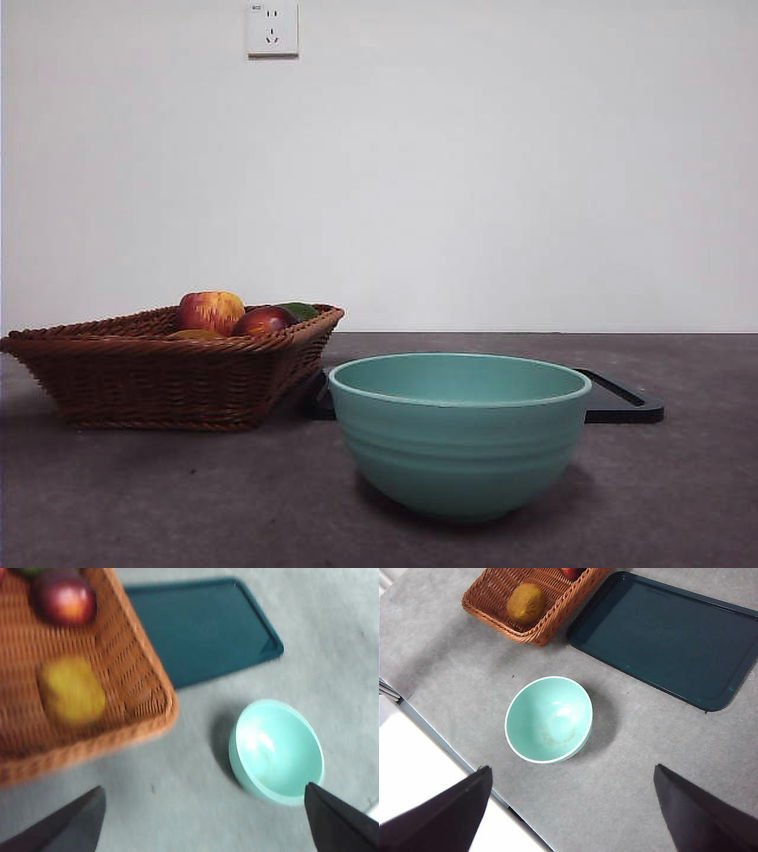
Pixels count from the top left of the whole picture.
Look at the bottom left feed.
Question: Along the approach vector, what's the offset from the TCP to the golden oval fruit at x=71, y=691 in inches? Number only.
Answer: 7.3

Question: Which of the teal-green bowl at x=277, y=749 and the plate at x=200, y=627 has the smaller distance to the fingertips?
Answer: teal-green bowl

Question: What's the horizontal offset of the golden oval fruit at x=71, y=691 from the tool tip in this view in inches? Number only. Use signs: + is left.
Answer: +4.9

Question: find the forward offset of the dark red fruit at x=64, y=598 from the fingertips along the gripper's pointing direction
I need it in inches. Number only.
Answer: 9.9

Question: whats the distance to the wicker basket at x=154, y=671 from the gripper fingers
I need it in inches. Number only.
Answer: 9.4

